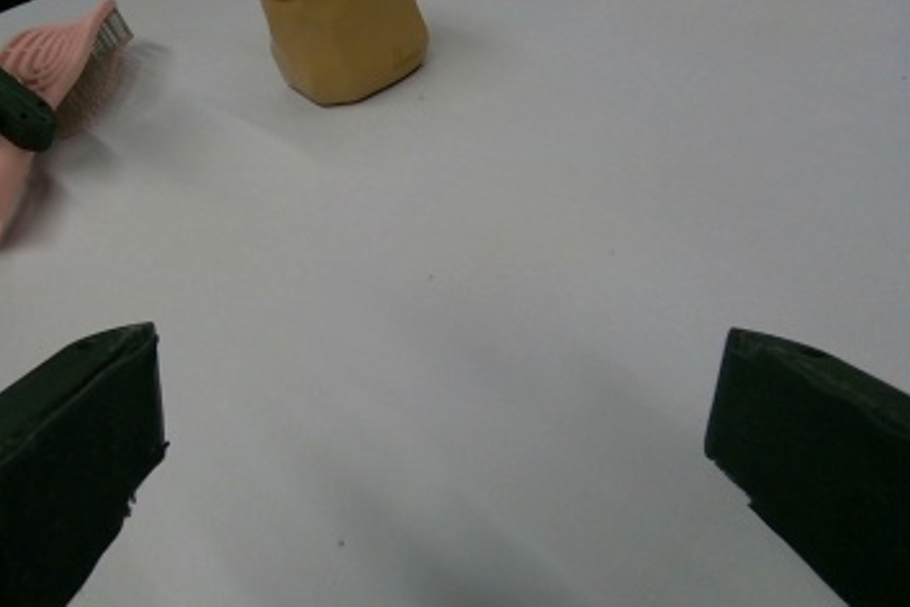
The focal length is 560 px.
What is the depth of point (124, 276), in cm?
23.8
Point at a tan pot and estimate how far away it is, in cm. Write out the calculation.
Location: (348, 34)
Endpoints: (273, 47), (425, 47)
Apparent size = 425 - 273 = 152 px
True size ≈ 8.0 cm
Distance from the camera = focal length * true size / apparent size = 560 * 8.0 / 152 = 29.5 cm
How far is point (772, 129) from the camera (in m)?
0.22
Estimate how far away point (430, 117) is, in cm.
27.4
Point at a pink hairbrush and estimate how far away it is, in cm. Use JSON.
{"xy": [62, 57], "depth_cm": 32.3}
